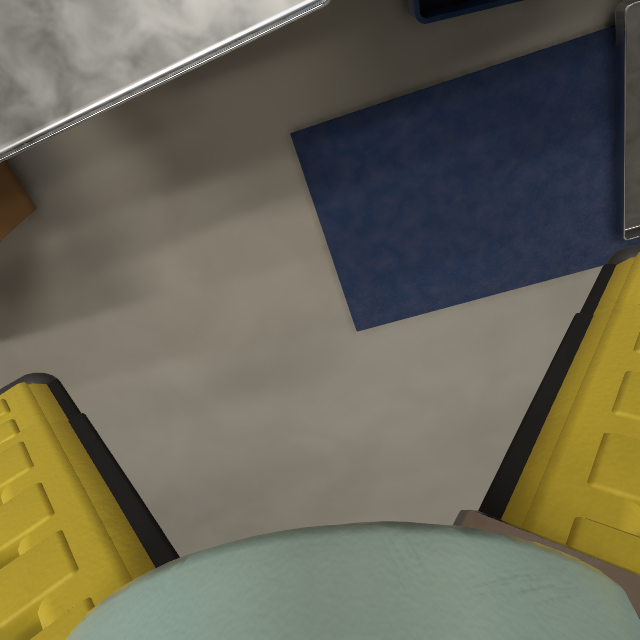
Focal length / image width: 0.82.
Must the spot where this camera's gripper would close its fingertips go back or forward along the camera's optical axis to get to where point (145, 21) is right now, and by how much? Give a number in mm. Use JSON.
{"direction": "forward", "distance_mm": 419}

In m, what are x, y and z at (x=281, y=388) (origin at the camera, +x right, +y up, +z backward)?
(-0.133, -0.237, -1.834)

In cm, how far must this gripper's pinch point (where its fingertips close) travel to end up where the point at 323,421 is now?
184.2

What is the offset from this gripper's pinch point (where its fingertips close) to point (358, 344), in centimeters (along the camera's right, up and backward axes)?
(12.4, -7.0, -162.0)

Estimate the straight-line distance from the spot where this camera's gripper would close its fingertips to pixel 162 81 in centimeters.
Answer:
51.8

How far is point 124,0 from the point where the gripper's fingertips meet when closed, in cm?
55.9

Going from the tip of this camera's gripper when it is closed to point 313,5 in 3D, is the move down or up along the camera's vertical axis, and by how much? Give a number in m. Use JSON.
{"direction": "up", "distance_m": 0.322}

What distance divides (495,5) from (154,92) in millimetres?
803

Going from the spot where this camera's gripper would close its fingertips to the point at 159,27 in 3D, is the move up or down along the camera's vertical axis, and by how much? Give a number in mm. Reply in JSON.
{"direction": "up", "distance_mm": 309}

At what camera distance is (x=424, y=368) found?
1800mm

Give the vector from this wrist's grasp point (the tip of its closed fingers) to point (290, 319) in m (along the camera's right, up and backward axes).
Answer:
(-0.096, 0.012, -1.559)

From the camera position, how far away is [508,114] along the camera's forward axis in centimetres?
133.7

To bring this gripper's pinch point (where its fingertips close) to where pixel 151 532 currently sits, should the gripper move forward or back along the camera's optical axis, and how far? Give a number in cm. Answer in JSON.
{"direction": "back", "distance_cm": 4.4}

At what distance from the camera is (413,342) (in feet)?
5.705

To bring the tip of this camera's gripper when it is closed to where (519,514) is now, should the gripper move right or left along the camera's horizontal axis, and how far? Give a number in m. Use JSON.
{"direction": "right", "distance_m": 0.021}

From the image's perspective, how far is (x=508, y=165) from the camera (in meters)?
1.409

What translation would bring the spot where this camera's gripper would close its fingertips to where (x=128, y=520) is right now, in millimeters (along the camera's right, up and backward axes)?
(-30, -18, 42)

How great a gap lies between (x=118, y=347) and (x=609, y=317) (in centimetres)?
178.2

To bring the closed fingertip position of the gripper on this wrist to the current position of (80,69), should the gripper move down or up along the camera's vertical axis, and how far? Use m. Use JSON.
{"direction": "up", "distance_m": 0.275}

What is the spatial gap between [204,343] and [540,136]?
1.149 metres
